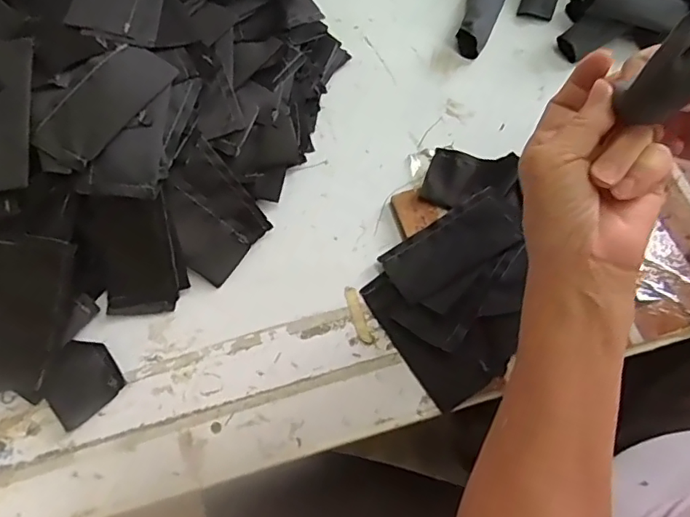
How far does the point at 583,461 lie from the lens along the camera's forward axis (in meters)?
0.278

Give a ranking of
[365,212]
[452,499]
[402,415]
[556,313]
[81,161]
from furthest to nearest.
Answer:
[452,499] → [365,212] → [402,415] → [81,161] → [556,313]

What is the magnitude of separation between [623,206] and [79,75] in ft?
1.238

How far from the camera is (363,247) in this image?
1.526 ft

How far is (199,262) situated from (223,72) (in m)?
0.164

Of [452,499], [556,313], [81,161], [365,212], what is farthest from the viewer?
[452,499]

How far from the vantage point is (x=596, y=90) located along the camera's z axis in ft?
0.910

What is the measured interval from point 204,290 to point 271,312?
0.193 feet

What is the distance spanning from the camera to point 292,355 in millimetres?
433

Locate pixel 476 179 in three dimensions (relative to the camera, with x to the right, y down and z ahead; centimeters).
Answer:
(11.4, -7.1, 46.9)

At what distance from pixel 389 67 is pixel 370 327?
0.280 metres

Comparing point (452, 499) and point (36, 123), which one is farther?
point (452, 499)

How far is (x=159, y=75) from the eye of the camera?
418 millimetres

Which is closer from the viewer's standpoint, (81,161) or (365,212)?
(81,161)

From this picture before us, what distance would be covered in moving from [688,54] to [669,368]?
349 millimetres

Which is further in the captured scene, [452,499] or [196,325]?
[452,499]

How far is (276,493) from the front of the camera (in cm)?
53.2

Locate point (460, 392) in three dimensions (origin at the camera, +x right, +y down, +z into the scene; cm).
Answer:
(8.5, 9.8, 41.0)

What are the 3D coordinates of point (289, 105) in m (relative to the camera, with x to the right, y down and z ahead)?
(-0.052, -0.141, 0.483)

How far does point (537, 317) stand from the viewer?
27.8 centimetres

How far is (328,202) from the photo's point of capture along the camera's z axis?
484 mm

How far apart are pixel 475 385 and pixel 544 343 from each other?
0.139 m

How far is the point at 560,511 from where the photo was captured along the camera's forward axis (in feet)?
0.906
